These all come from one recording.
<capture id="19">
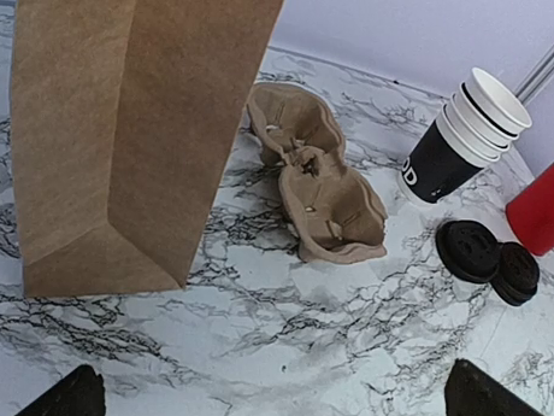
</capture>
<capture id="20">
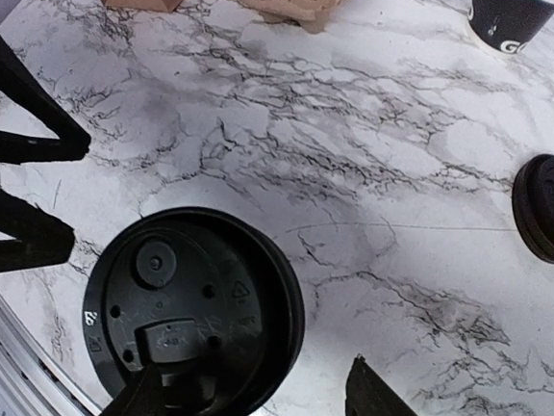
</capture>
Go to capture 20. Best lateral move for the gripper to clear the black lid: right.
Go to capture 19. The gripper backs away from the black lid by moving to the left.
